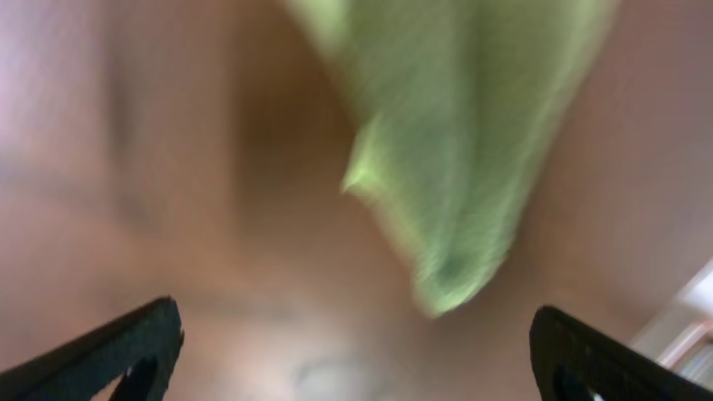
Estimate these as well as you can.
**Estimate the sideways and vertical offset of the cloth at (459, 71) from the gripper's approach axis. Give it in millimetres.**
Right 60 millimetres, up 52 millimetres.

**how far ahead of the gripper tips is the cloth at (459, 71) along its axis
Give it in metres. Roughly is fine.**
Approx. 0.15 metres.

